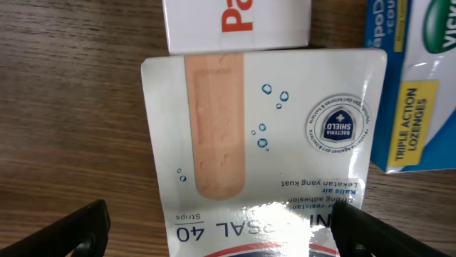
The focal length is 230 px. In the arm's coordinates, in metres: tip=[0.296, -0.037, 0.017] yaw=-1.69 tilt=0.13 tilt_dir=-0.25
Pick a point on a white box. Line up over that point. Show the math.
White box: pixel (211, 25)
Going straight down, the gripper lands at: (225, 212)
Offset right in the image: about -0.005 m
Offset up in the image: about 0.072 m
Image right, in the arm's axes = (cos(yaw), sin(yaw)) = (cos(-1.69), sin(-1.69)) = (-0.119, -0.993)
Image up, in the arm's axes = (-sin(yaw), cos(yaw)) = (0.993, -0.119)
Move = offset right * image right + offset up * image up = -0.005 * (-0.119, -0.993) + 0.072 * (0.993, -0.119) = (0.072, -0.004) m
Goal = tip + move = (0.296, -0.037) + (0.072, -0.004) = (0.368, -0.041) m
Distance to move = sqrt(0.072^2 + (-0.004)^2) = 0.072 m
Lined up already (within 0.02 m)? 0.072 >= 0.02, so no
